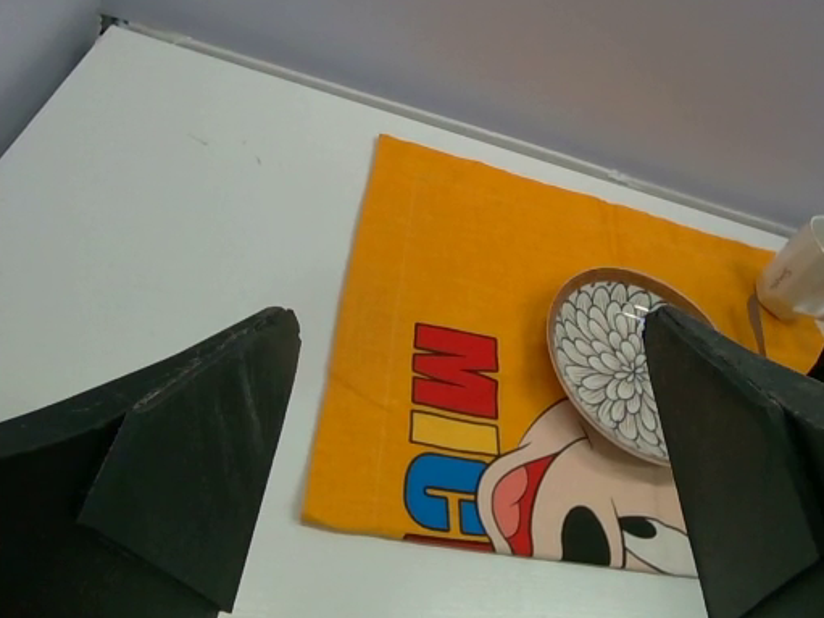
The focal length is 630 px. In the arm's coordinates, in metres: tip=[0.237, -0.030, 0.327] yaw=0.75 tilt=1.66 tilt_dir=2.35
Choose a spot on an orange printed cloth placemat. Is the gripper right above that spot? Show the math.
Orange printed cloth placemat: at (450, 442)
Spot straight below the gripper: below the image
Gap right in the image ≈ 0.091 m
Gap up in the image ≈ 0.136 m
Image right, in the arm's axes = (cos(yaw), sin(yaw)) = (cos(0.75), sin(0.75)) = (0.732, 0.682)
Image up, in the arm's axes = (-sin(yaw), cos(yaw)) = (-0.682, 0.732)
Move = gap right × image right + gap up × image up = 0.091 × (0.732, 0.682) + 0.136 × (-0.682, 0.732) = (-0.026, 0.162) m
Target = tip + move = (0.237, -0.030) + (-0.026, 0.162) = (0.211, 0.132) m
Distance to move = √((-0.026)² + 0.162²) = 0.164 m
Lined up (within 0.02 m)? 0.164 ≥ 0.02, so no
